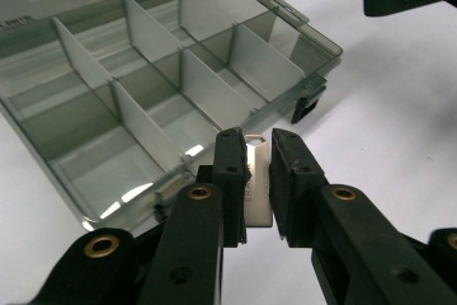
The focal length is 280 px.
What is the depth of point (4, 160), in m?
0.158
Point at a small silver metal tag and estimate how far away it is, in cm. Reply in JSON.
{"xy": [258, 184], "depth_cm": 9.5}
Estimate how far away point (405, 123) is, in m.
0.235
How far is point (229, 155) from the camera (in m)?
0.083
